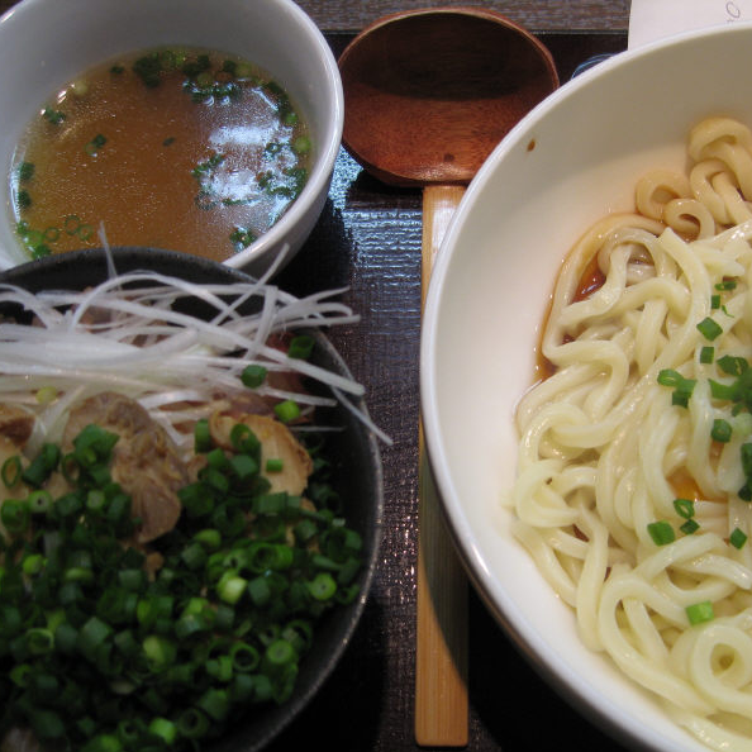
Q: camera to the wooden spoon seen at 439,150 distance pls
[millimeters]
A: Approx. 307 mm
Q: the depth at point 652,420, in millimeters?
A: Approx. 248 mm
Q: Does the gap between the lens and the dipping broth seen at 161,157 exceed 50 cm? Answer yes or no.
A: No
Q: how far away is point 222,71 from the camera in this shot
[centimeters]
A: Approx. 31 cm
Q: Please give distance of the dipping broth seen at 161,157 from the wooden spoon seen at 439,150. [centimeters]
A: Approx. 8 cm
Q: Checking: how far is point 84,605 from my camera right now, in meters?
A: Approx. 0.20 m
